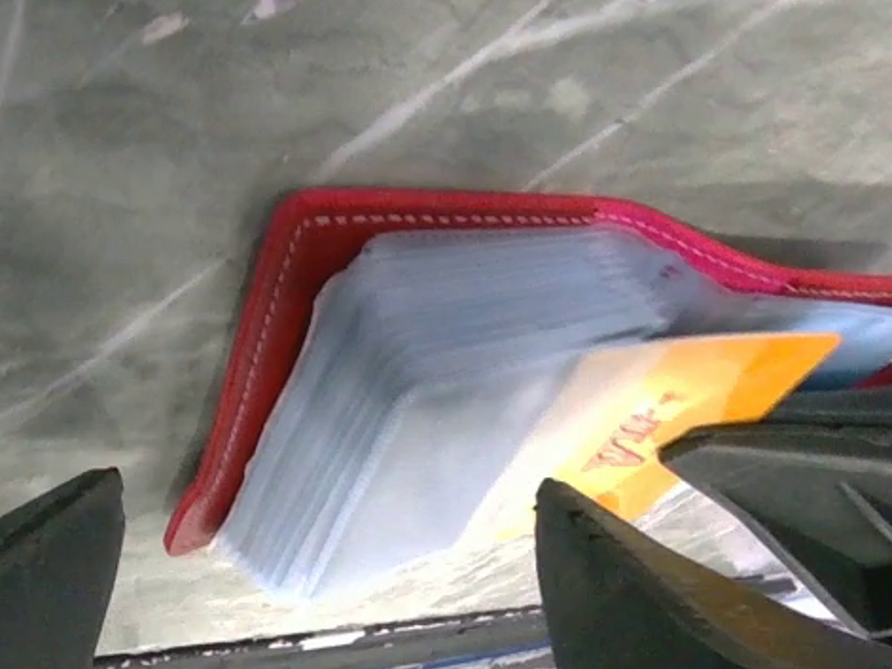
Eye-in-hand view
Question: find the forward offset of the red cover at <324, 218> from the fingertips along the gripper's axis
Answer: 13 millimeters

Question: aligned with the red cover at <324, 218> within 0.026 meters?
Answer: no

